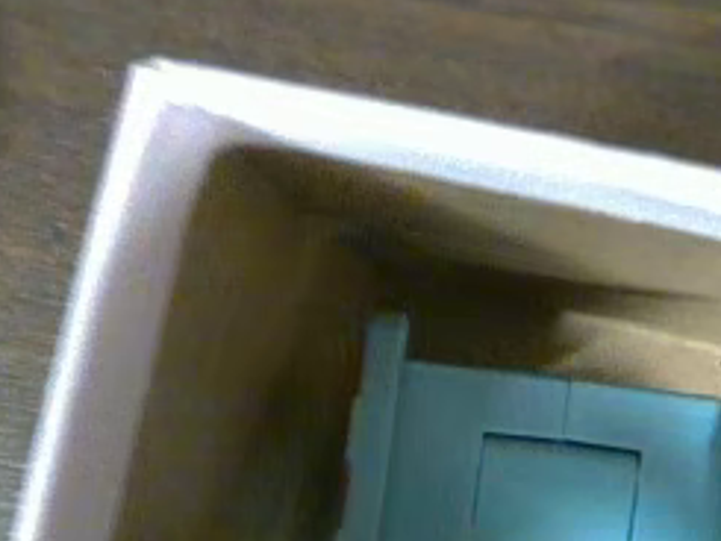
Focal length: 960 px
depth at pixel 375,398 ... 10 cm
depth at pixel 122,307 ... 8 cm
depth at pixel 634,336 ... 16 cm
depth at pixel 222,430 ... 10 cm
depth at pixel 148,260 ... 8 cm
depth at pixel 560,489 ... 10 cm
